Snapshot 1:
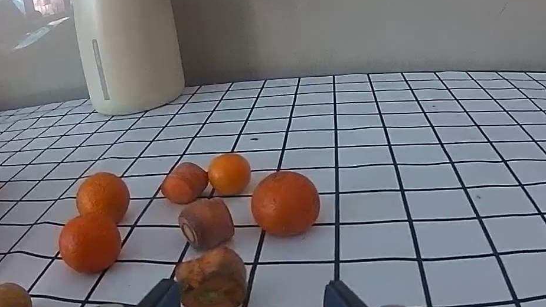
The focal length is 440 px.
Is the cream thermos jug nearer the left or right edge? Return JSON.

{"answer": "left"}

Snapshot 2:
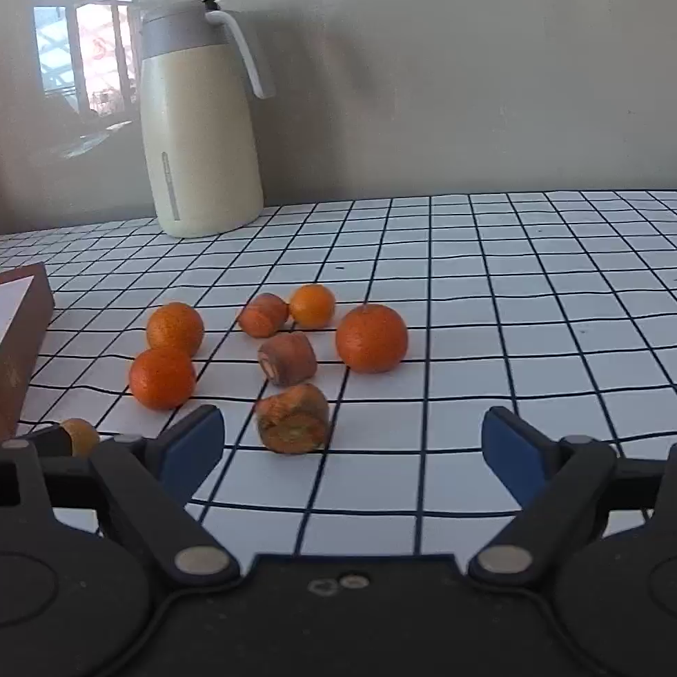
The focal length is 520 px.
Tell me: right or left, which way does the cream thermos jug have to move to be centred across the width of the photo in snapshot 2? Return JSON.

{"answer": "right"}

